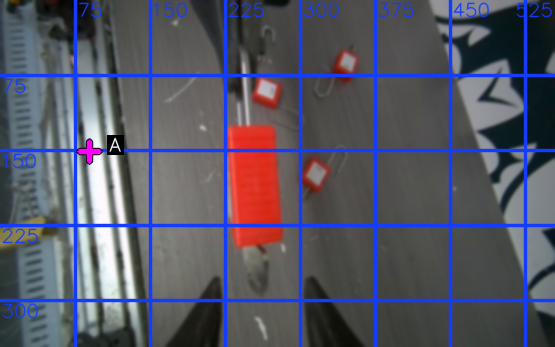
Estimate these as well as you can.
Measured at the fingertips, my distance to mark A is 33.6 centimetres.
